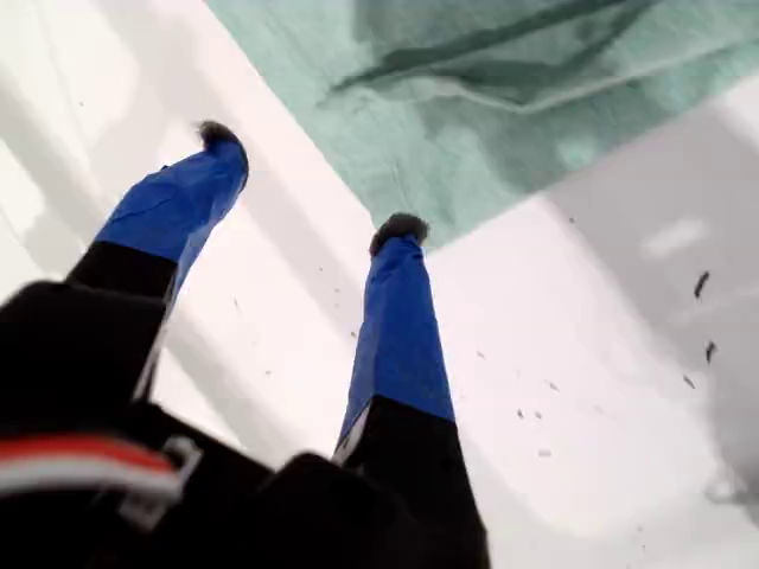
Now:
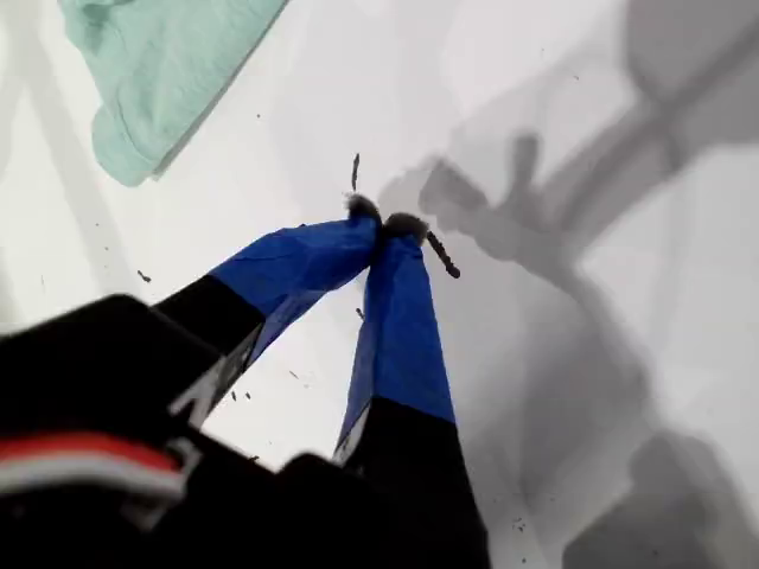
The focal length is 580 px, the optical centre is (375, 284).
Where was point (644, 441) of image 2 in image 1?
out of view
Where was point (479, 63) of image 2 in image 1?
out of view
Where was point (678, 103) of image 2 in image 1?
out of view
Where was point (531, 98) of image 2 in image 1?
out of view
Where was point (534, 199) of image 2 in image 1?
out of view
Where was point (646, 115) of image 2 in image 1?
out of view
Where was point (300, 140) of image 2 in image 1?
[625, 216]
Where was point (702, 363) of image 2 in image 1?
out of view
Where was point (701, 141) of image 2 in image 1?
out of view
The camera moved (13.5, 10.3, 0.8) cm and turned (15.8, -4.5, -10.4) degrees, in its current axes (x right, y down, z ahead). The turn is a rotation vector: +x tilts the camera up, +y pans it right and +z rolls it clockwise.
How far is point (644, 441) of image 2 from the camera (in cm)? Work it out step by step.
Match in image 1: out of view, so can't triangulate
Estimated depth ≈ 15.3 cm
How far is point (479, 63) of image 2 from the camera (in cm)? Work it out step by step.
Match in image 1: out of view, so can't triangulate
Estimated depth ≈ 15.6 cm
